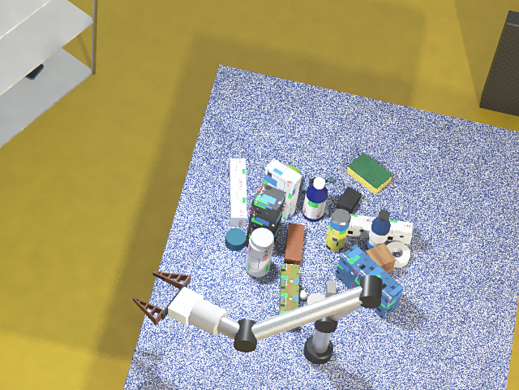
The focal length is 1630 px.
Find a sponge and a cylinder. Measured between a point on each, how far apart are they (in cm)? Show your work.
Sponge: pixel (369, 173), depth ≈ 452.8 cm
Cylinder: pixel (235, 239), depth ≈ 435.6 cm
Offset in the image plane ≈ 41.0 cm
Depth offset = 452.8 - 435.6 = 17.2 cm
Total distance = √(offset in the image plane² + depth offset²) = √(41.0² + 17.2²) = 44.5 cm
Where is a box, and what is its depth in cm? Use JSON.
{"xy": [289, 288], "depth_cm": 427.0}
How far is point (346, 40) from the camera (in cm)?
574.4
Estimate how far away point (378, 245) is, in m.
4.353
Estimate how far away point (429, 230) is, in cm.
447.3
